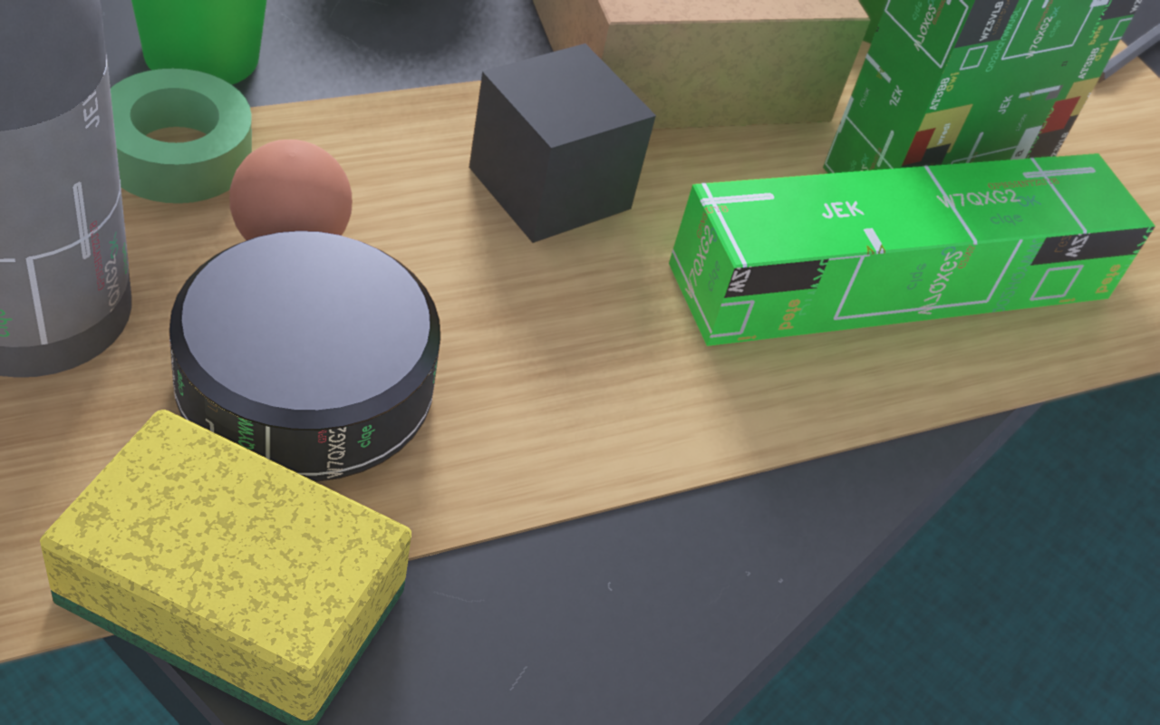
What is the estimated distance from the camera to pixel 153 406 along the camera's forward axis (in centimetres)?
44.6

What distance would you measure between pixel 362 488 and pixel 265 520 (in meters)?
0.055

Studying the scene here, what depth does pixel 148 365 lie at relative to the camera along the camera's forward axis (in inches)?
17.99

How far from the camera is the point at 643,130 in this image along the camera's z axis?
517 mm

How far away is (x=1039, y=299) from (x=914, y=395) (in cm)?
8.0

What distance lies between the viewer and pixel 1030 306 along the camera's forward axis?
1.801ft

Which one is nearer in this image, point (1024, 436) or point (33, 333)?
point (33, 333)

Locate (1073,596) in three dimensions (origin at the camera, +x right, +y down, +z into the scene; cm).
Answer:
(56.8, 27.0, 158.5)

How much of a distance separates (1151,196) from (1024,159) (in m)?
0.106

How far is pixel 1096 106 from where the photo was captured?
65.4 centimetres

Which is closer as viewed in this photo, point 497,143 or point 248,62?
point 497,143

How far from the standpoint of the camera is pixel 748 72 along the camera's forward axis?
57.4cm

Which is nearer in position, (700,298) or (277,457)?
(277,457)

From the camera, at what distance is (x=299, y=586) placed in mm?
375

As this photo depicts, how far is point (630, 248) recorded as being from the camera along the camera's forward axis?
53.4cm

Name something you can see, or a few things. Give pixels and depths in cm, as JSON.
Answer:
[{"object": "can", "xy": [306, 352], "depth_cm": 42.6}, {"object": "ball", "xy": [290, 191], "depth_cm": 46.8}]

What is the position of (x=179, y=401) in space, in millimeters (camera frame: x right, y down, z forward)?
(-126, 12, 435)

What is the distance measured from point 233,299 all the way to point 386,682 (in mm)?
130
